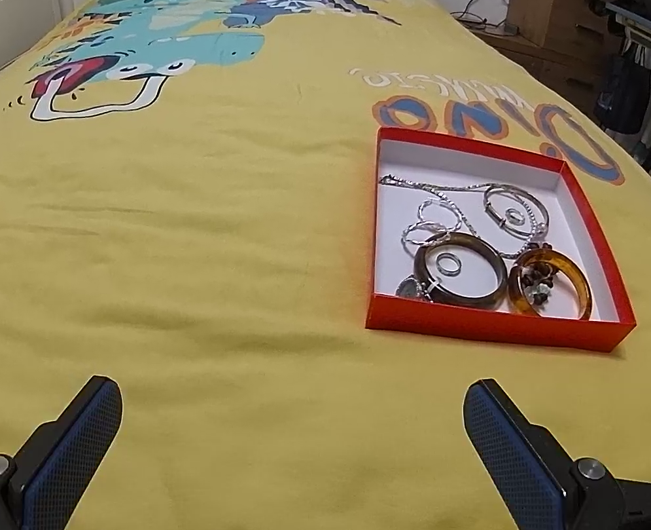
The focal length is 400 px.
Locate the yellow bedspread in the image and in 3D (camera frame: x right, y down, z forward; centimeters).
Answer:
(186, 244), at (-10.6, -1.6, 29.8)

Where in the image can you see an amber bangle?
(576, 276)

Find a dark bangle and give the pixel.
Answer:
(461,270)

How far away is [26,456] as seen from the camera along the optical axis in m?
0.06

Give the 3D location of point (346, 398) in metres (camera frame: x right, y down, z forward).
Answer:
(0.012, 0.074, 0.217)

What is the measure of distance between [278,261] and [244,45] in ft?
1.90

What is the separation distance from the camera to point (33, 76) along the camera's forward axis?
2.089ft

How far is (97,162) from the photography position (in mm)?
373

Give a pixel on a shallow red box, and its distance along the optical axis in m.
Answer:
(500,325), 0.237 m

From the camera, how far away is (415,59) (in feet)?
2.21

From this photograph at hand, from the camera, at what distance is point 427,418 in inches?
8.21

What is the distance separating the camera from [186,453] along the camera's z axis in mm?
188

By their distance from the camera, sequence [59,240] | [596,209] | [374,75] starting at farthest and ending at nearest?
1. [374,75]
2. [596,209]
3. [59,240]

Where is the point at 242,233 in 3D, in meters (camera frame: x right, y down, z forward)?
(-0.064, -0.024, 0.307)

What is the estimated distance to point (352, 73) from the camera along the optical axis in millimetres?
566

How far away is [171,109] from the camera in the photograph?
453 mm

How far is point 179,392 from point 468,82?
62.1 cm

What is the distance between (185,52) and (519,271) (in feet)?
2.22

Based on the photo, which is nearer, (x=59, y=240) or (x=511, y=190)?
(x=59, y=240)

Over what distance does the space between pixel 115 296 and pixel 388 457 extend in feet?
0.69

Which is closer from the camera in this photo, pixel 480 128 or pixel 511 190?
pixel 511 190
